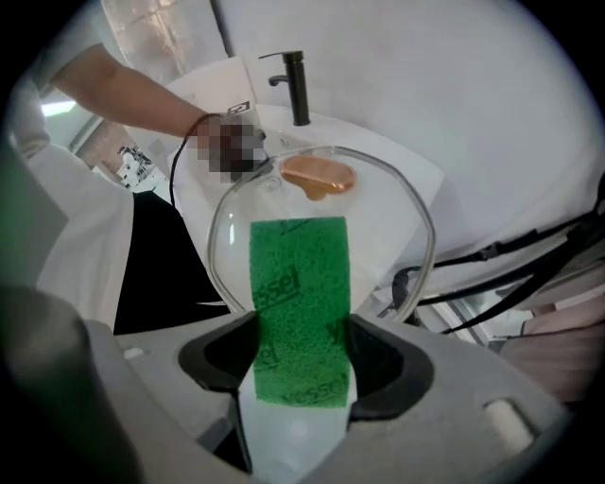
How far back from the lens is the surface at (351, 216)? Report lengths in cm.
The depth is 18.3 cm.

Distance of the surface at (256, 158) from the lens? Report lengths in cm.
About 21.2 cm.

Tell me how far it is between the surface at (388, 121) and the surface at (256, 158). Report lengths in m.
roughly 0.270 m

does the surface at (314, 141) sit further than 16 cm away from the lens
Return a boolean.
true

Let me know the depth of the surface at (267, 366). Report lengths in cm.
It's about 8.6 cm away.

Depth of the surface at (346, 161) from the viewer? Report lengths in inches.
Its depth is about 8.9 in.

